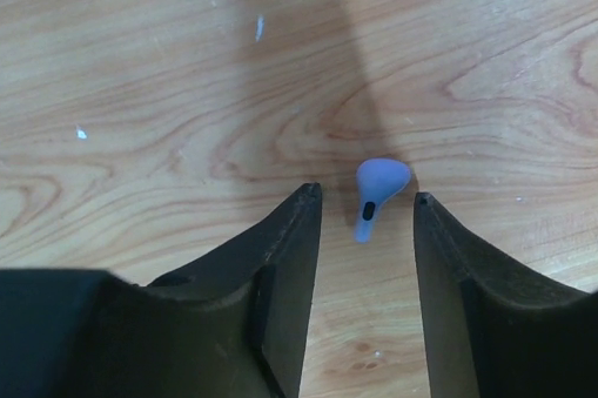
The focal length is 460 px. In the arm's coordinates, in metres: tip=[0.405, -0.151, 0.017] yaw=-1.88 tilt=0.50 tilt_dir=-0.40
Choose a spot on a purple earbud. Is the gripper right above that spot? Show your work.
Purple earbud: at (383, 177)
Spot straight below the gripper: (363, 193)
Error right in the image ≈ 0.006 m
Error up in the image ≈ 0.006 m
Image right, in the arm's axes = (cos(yaw), sin(yaw)) = (cos(-1.88), sin(-1.88)) = (-0.304, -0.953)
Image up, in the arm's axes = (-sin(yaw), cos(yaw)) = (0.953, -0.304)
Move = error right · image right + error up · image up = 0.006 · (-0.304, -0.953) + 0.006 · (0.953, -0.304) = (0.004, -0.008) m
New position = tip + move = (0.405, -0.151) + (0.004, -0.008) = (0.409, -0.159) m
Distance to move = √(0.004² + (-0.008)²) = 0.009 m
Lined up (within 0.02 m)? 0.009 < 0.02, so yes
